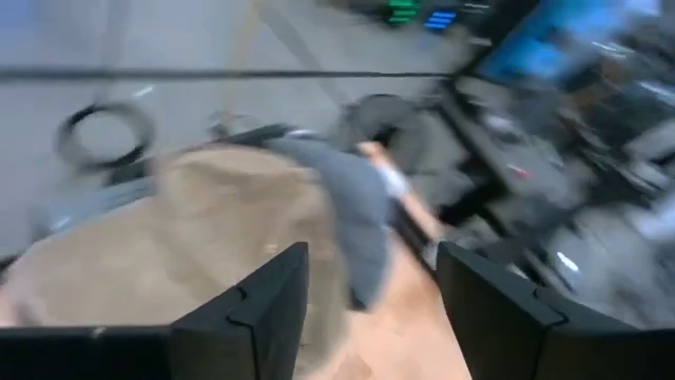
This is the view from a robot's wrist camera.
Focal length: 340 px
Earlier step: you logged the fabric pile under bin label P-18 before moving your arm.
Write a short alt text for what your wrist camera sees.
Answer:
A blurry, tilted view past two black gripper fingers shows tan and blue-grey fabric with equipment in the background.
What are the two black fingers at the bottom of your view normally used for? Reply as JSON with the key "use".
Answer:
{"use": "gripping and holding objects"}
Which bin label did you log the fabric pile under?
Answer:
You logged the fabric pile under bin label P-18.
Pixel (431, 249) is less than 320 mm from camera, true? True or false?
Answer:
False
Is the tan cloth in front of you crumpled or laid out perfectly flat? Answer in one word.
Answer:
Crumpled
